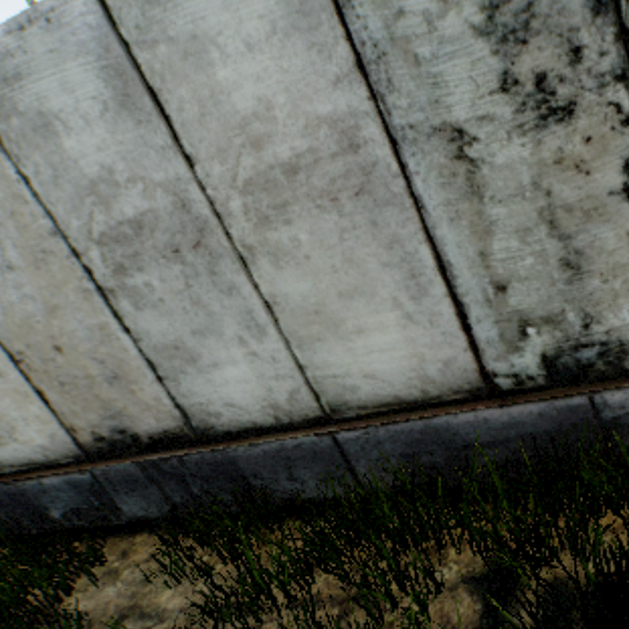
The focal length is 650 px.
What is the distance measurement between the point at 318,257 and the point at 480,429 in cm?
150

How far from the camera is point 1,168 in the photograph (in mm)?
4621

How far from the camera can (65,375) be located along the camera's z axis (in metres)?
5.46

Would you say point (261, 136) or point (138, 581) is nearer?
point (261, 136)

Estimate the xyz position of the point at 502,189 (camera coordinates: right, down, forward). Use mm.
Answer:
(991, -654, 3268)

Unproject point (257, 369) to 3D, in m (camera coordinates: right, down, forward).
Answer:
(-0.35, 0.38, 4.63)

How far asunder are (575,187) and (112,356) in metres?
3.55

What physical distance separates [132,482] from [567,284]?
407 cm

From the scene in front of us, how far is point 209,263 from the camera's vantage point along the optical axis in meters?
4.32

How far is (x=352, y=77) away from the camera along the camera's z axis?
3333 millimetres

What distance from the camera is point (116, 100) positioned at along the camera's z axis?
400 centimetres

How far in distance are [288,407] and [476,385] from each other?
1.42 m

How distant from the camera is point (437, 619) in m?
3.71

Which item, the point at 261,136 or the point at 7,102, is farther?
the point at 7,102

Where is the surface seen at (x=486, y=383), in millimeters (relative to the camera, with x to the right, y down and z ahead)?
(1086, 432, 3904)

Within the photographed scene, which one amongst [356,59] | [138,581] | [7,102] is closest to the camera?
[356,59]

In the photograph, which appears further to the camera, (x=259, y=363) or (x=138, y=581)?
(x=138, y=581)

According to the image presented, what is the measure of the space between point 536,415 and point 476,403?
1.29 feet

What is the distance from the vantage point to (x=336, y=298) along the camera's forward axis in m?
4.05

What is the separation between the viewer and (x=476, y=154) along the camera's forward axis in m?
3.24

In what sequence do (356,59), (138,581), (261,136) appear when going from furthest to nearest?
1. (138,581)
2. (261,136)
3. (356,59)

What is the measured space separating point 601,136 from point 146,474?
174 inches

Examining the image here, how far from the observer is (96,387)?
540 centimetres
